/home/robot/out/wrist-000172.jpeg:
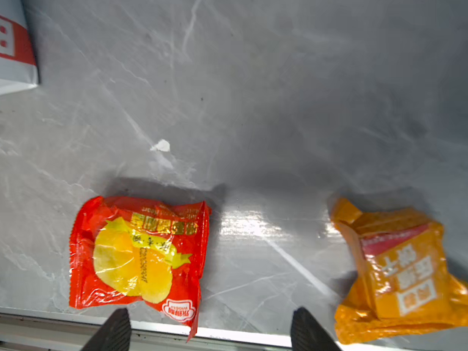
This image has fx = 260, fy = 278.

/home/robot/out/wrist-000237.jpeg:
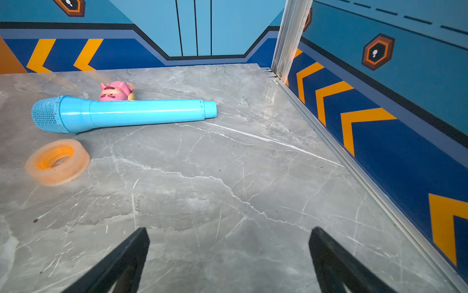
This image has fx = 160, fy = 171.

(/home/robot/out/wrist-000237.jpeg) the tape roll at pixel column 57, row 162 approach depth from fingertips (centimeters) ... 10.6
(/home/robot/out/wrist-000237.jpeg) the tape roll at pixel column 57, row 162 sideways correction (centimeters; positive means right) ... -20.3
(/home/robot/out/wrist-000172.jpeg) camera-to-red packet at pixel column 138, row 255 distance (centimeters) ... 15.2
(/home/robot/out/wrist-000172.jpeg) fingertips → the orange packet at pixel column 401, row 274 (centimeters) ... 8.8
